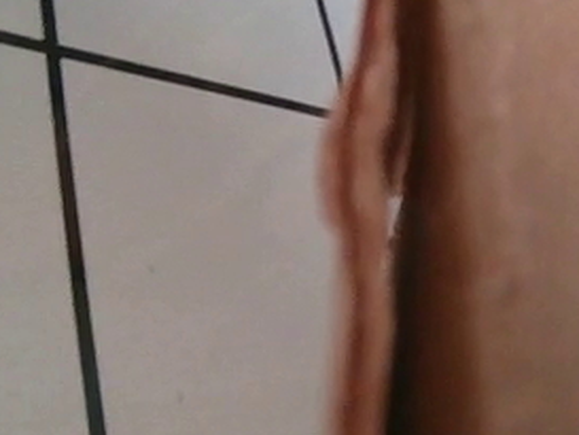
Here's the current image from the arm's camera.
point (x=32, y=376) to point (x=257, y=79) dist (centimetres): 12
point (x=49, y=334) camera depth (centimetres): 17
point (x=257, y=79) range from camera (centimetres): 25
closest to lens, point (x=183, y=68) or point (x=83, y=217): point (x=83, y=217)
point (x=283, y=247) or point (x=32, y=376) in front: point (x=32, y=376)
measured distance point (x=83, y=217) to point (x=283, y=247) (centimetres): 6
